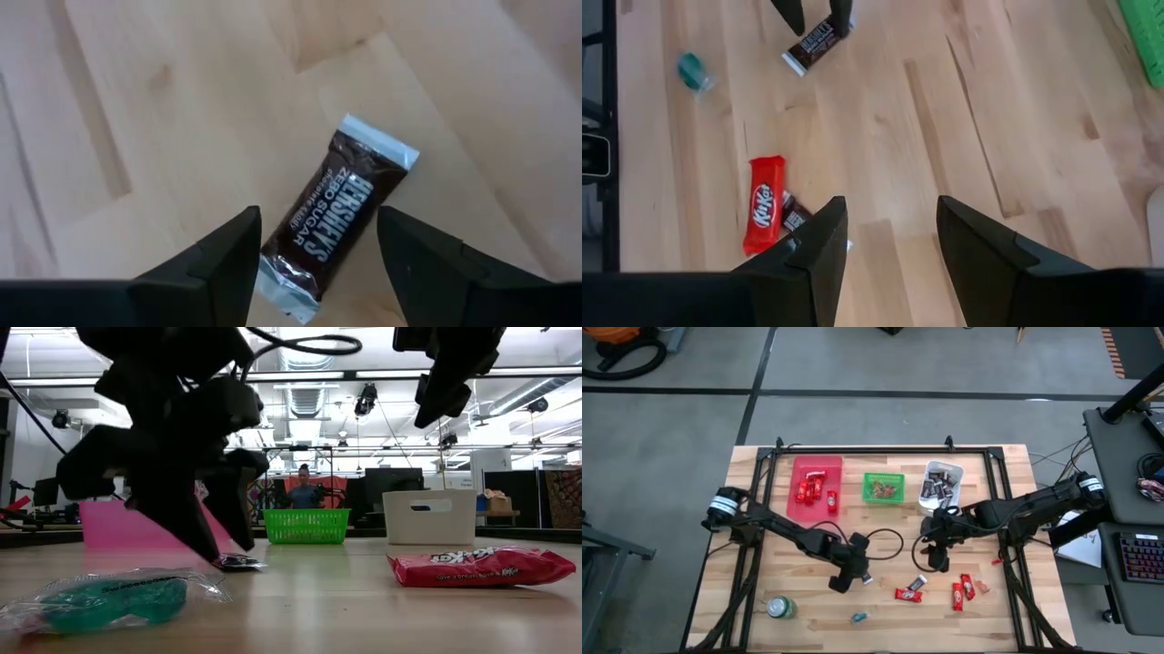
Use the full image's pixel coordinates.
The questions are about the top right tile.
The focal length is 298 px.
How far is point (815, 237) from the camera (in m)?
0.073
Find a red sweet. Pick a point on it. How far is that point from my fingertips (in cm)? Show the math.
Where the fingertips would meet: pixel (900, 212), depth: about 10.9 cm
Red sweet: pixel (764, 204), depth: about 25.7 cm
Ahead = object depth - fingertip depth = 25.7 - 10.9 = 14.8 cm
Right of the fingertips: about -10.3 cm
Down from the fingertips: about 1.9 cm
Distance = sqrt(ahead^2 + right^2 + down^2) = sqrt(14.8^2 + (-10.3)^2 + 1.9^2) = 18.1 cm
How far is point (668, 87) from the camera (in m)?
0.322
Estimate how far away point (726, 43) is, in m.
0.317
